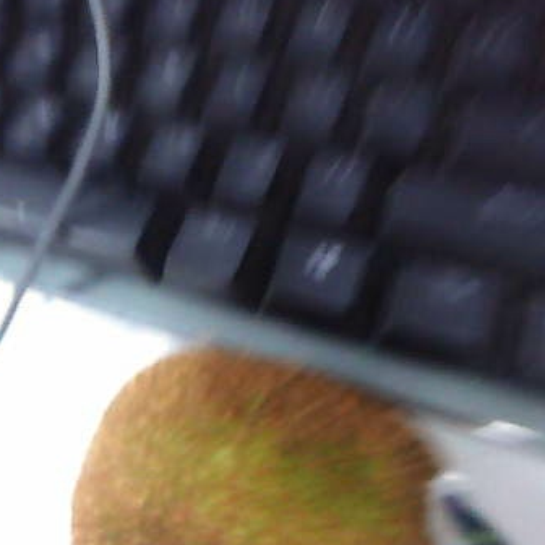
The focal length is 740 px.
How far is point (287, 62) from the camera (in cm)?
16.9
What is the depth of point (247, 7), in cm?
17.7
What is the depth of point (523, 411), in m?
0.14
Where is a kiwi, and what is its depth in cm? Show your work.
Pixel: (252, 489)
Opposite edges: (78, 478), (433, 478)
Size in pixels = 433 - 78 = 355 px
Real size ~ 6.4 cm
Depth = focal length * real size / size in pixels = 740 * 6.4 / 355 = 13.3 cm
